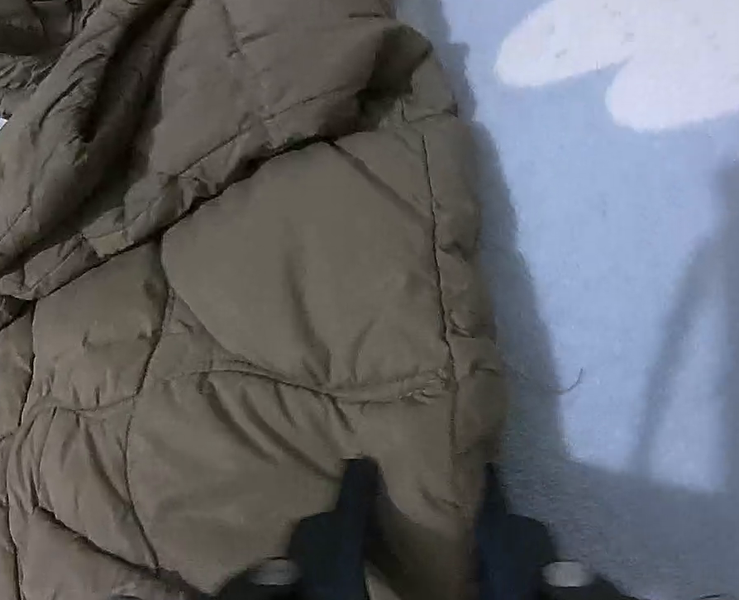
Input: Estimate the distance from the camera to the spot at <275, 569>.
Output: 7.4 centimeters
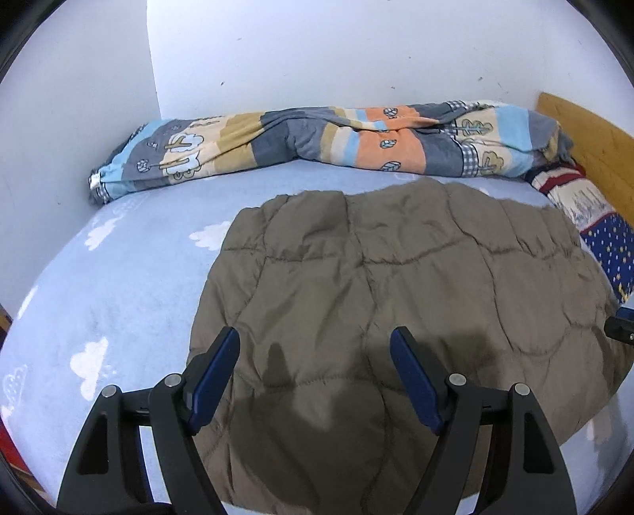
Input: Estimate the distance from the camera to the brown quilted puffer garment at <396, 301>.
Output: 15.6 centimeters
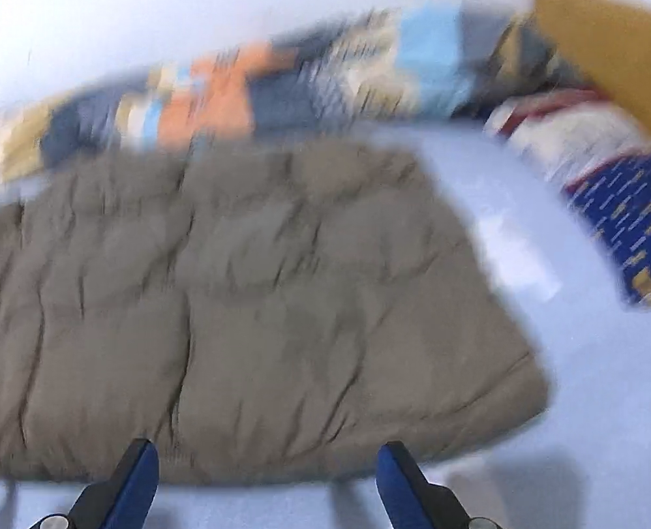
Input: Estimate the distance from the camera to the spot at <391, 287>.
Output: 23.9 centimeters
